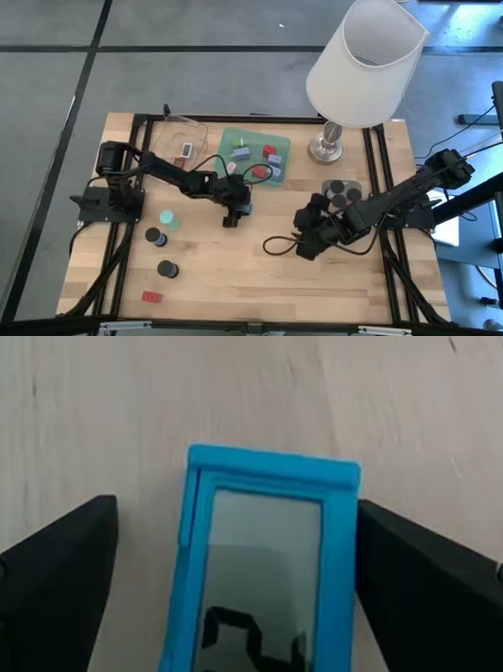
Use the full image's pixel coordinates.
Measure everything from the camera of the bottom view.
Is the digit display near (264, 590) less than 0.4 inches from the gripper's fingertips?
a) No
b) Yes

a) No

